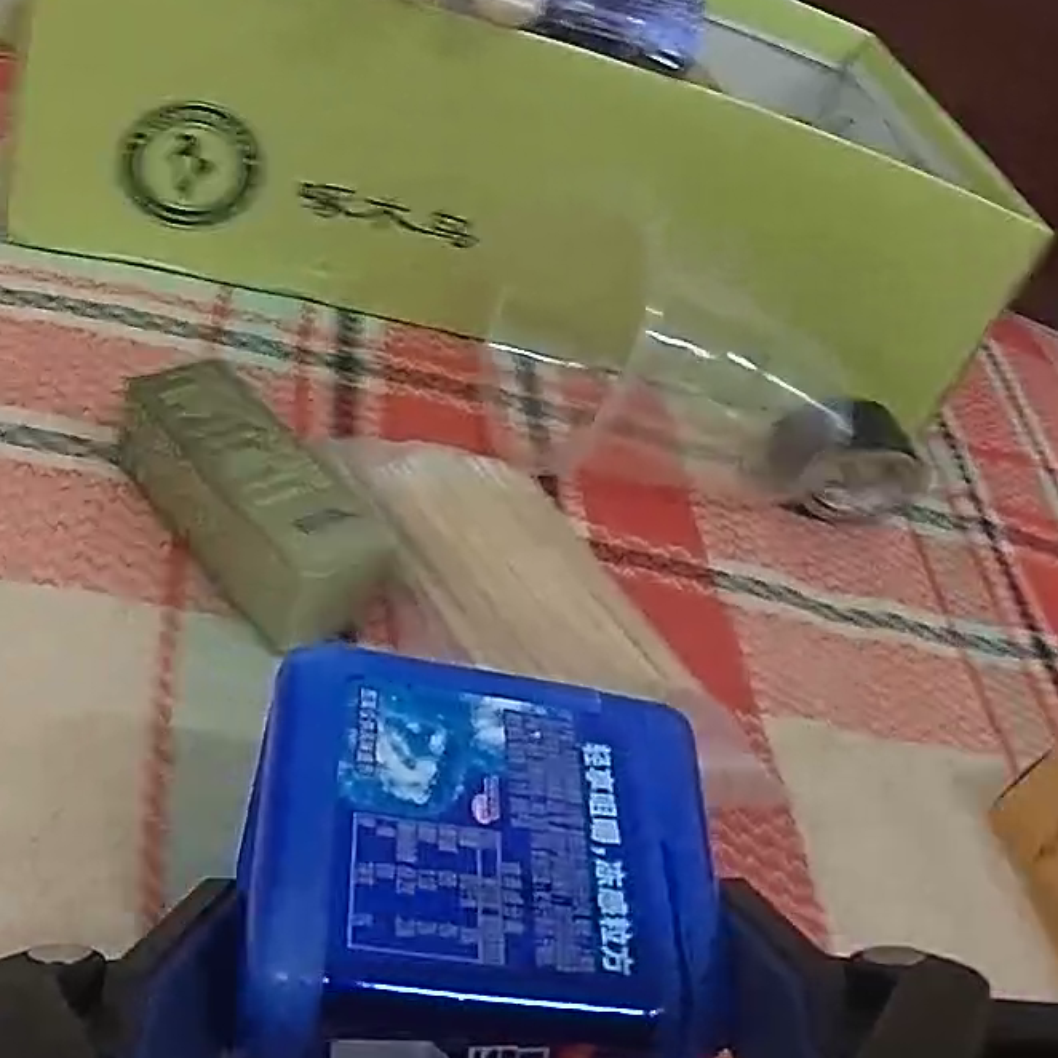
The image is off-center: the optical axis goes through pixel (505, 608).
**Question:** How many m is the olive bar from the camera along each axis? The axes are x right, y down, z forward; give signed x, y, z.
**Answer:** (-0.040, -0.020, 0.210)

